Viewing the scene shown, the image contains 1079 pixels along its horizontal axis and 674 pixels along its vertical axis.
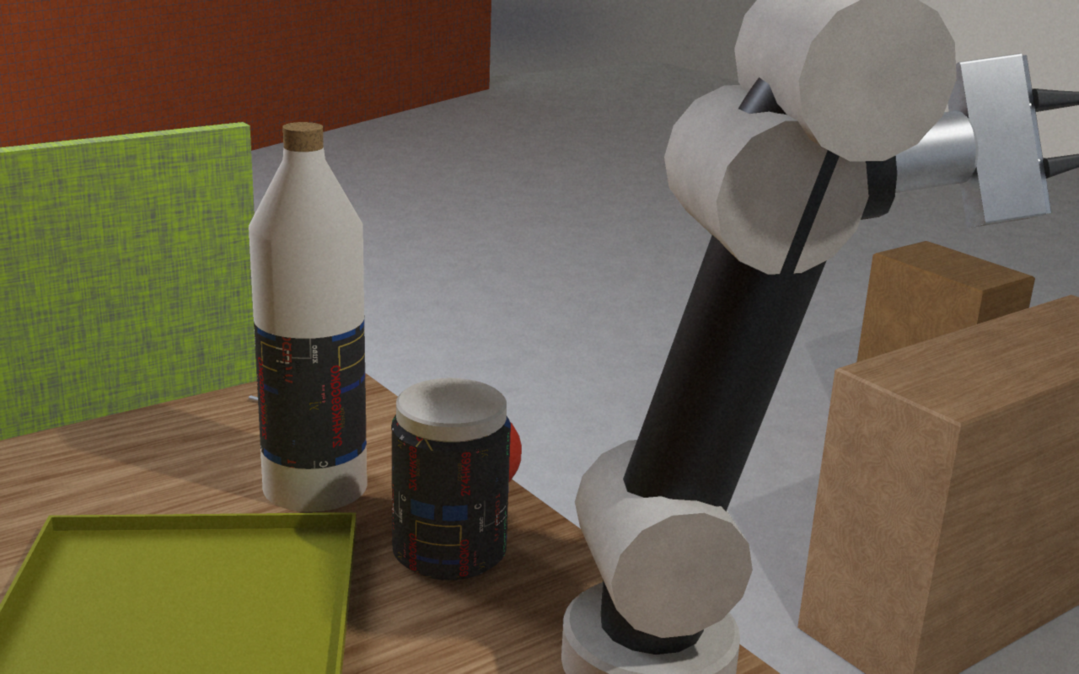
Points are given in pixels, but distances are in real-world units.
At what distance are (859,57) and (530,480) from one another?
186.4 cm

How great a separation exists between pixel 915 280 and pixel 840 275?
1244 mm

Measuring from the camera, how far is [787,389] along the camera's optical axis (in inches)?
114.42

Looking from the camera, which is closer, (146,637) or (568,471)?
(146,637)

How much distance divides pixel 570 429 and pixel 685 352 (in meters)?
1.94

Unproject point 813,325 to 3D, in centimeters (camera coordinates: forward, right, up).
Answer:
(329.6, 73.6, 3.1)

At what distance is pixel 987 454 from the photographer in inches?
68.87

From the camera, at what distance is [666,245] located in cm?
388.6

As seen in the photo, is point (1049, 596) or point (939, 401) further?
point (1049, 596)

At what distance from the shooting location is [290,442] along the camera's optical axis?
98.6cm

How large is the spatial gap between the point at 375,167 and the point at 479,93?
4.934 ft

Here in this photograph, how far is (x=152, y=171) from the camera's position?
136.0 cm

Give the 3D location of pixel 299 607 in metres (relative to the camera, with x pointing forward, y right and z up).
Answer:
(0.881, -0.173, -0.194)

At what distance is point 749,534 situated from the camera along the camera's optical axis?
90.36 inches

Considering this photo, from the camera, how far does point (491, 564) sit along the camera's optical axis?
93.2cm

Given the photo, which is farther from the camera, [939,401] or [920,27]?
[939,401]

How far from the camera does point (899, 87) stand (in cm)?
66.0

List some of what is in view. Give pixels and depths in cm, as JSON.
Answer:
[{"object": "jar", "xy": [450, 478], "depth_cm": 88.5}]
